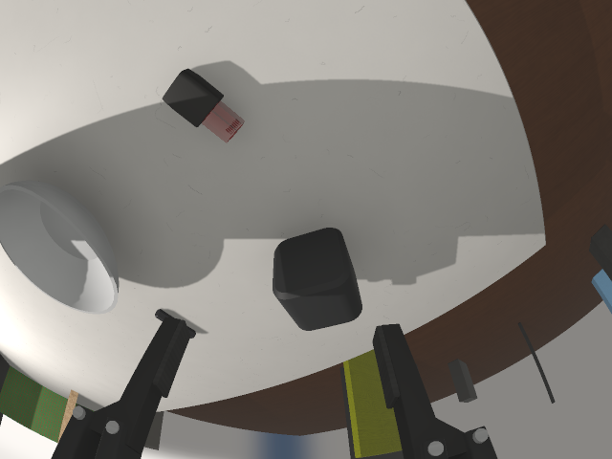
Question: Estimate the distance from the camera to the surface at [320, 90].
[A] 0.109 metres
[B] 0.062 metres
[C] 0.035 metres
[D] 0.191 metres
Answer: A

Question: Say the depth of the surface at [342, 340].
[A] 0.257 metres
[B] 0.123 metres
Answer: A

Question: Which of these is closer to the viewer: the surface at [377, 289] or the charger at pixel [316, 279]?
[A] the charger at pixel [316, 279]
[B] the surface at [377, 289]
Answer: A

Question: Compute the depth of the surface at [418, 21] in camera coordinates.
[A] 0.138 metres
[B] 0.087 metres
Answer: B

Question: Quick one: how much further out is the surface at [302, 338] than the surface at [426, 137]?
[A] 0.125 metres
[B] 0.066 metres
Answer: A

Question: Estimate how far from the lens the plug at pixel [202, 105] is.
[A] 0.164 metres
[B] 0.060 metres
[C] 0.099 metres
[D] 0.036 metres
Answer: C

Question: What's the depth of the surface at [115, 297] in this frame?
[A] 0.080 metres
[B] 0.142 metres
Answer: B

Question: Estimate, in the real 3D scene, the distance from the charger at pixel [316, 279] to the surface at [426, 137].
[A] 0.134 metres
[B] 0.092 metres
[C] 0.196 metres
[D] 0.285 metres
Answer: B

